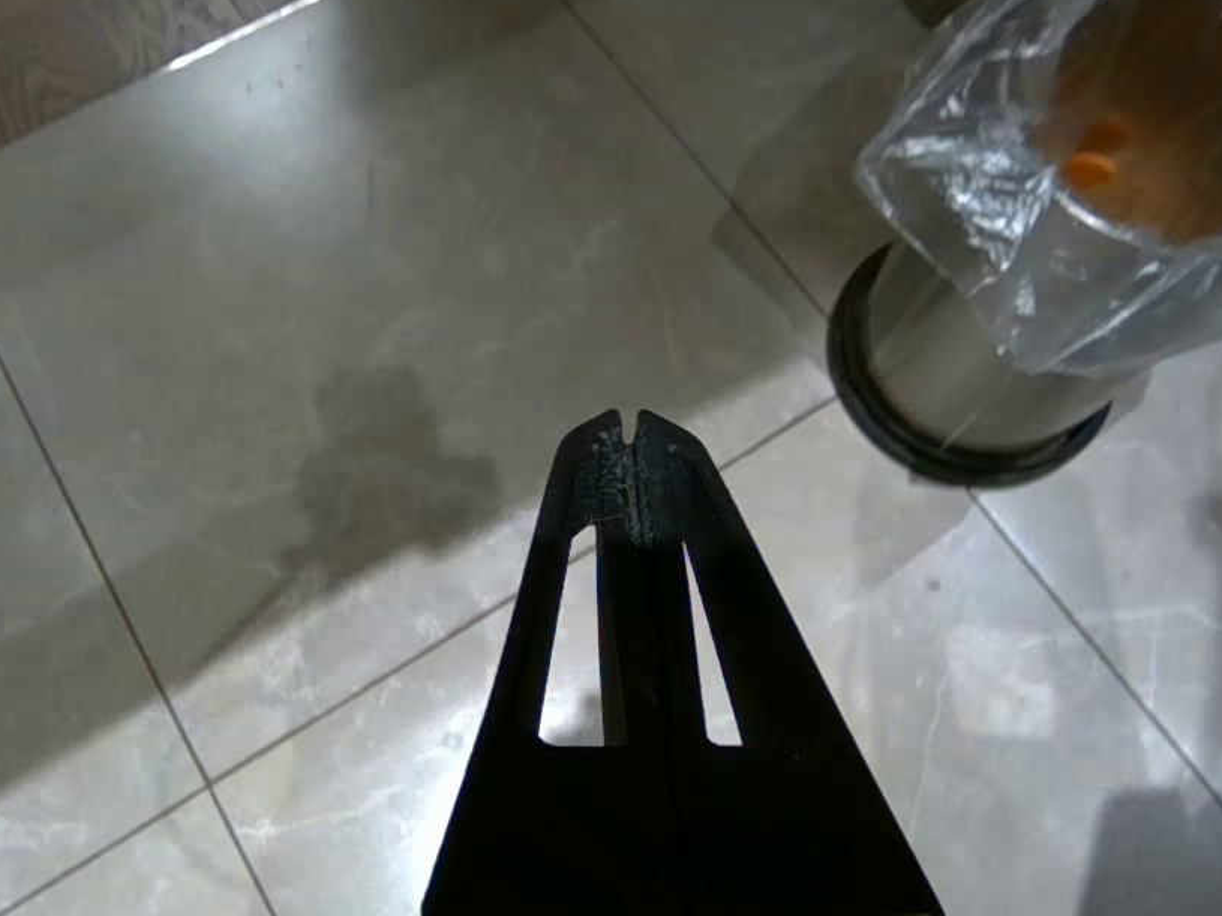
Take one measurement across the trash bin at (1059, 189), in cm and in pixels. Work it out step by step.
Physical size ≈ 20.5 cm
Edges: (927, 51), (1206, 342)
Size in pixels = sqrt((1206 - 927)^2 + (342 - 51)^2) = 403 px
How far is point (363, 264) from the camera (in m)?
0.858
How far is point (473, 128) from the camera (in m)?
0.904
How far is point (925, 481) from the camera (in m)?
0.782
